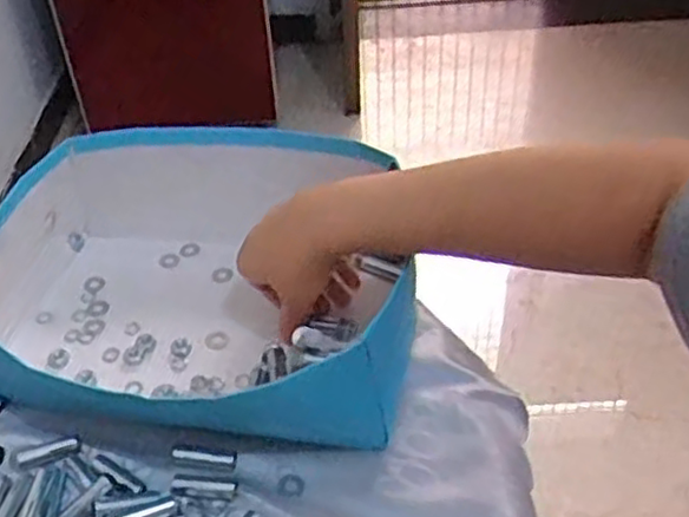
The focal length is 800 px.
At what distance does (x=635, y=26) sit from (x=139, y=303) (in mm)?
2411

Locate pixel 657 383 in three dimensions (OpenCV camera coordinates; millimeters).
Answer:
(607, 242, 1583)

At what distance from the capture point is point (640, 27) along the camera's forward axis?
2546 millimetres

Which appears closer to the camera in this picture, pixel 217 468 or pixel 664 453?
pixel 217 468

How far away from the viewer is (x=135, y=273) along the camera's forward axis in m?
0.63

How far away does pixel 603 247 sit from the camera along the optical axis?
440 mm

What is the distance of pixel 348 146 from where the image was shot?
23.52 inches

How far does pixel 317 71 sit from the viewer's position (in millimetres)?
2422

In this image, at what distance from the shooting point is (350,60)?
2506mm

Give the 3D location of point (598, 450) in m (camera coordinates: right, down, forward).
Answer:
(0.406, 0.307, 1.299)

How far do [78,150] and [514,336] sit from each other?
1.18 m

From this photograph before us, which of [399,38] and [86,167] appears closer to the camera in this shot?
[86,167]

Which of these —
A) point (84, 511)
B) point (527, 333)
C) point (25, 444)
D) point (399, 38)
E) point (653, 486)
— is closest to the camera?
point (84, 511)

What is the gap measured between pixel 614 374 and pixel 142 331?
1.25 m

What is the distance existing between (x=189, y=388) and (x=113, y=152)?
209 mm

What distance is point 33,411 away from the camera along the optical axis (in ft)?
1.74

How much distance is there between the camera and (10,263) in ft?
1.96

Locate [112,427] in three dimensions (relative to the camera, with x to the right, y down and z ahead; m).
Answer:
(-0.153, 0.112, 0.520)

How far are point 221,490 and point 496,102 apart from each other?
2236mm

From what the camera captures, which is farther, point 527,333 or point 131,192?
point 527,333

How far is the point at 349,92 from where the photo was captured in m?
2.61

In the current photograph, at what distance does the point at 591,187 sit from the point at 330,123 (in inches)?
81.65

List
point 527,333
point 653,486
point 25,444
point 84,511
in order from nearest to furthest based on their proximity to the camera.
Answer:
point 84,511 → point 25,444 → point 653,486 → point 527,333
